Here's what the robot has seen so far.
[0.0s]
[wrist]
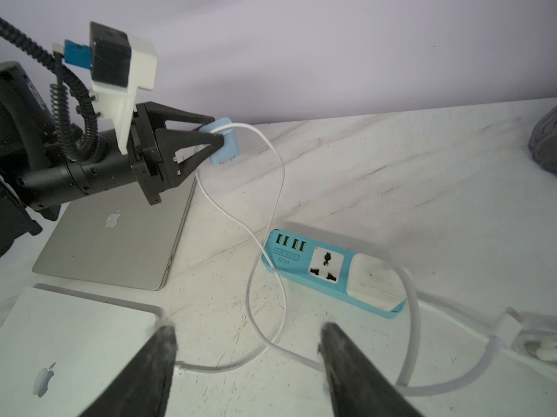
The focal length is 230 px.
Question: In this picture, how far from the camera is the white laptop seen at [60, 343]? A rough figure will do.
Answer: 358 mm.

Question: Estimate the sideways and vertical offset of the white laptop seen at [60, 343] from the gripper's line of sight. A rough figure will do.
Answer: Left by 285 mm; down by 249 mm.

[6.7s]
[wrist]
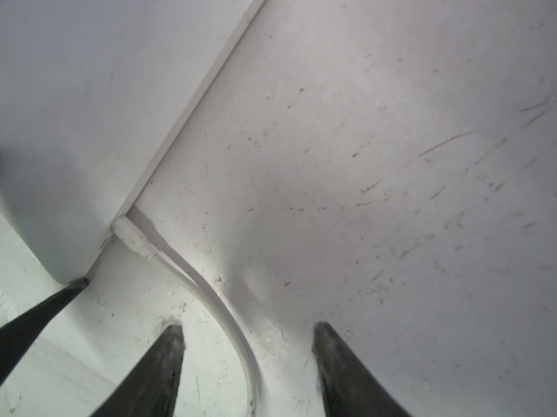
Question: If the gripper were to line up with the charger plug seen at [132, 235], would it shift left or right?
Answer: Left.

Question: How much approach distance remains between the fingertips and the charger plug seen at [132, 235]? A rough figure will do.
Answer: 49 mm.

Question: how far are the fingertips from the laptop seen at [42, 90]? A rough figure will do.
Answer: 167 mm.

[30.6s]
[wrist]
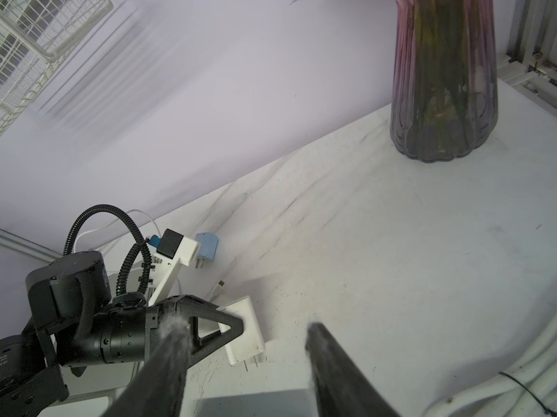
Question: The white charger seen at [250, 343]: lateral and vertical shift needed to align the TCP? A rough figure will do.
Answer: Right by 4 mm; down by 167 mm.

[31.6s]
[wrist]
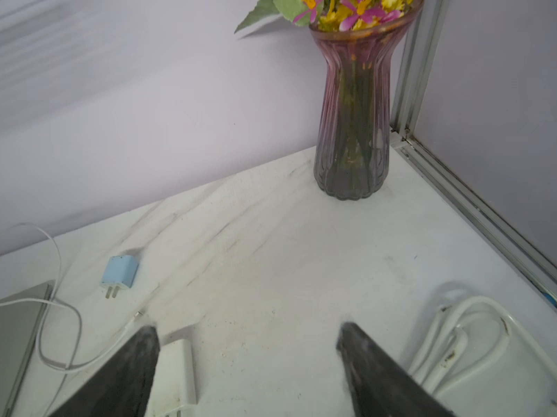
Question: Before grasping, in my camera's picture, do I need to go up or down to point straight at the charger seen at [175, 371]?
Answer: Down.

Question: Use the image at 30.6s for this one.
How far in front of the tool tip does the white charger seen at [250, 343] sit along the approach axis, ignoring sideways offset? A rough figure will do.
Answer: 113 mm.

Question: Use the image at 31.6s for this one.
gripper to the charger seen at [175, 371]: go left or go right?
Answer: Left.

